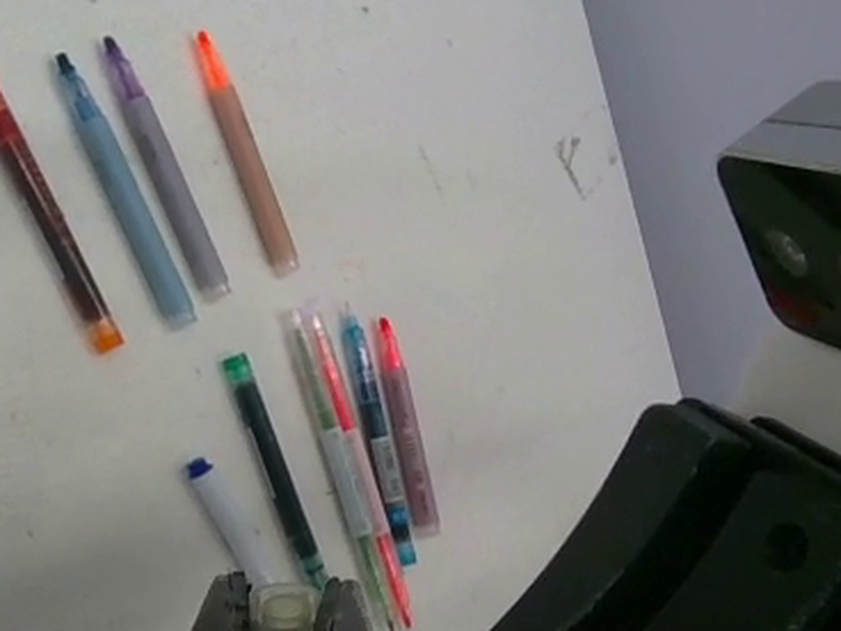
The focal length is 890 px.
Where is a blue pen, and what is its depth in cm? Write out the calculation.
Location: (119, 184)
Opposite edges: (59, 54), (185, 326)
Size in the image = sqrt((185 - 59)^2 + (326 - 54)^2) = 300 px
Actual size: about 10.5 cm
Distance from the camera = focal length * actual size / size in the image = 890 * 10.5 / 300 = 31.1 cm
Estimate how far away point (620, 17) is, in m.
0.704
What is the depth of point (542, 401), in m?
0.527
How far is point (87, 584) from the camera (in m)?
0.293
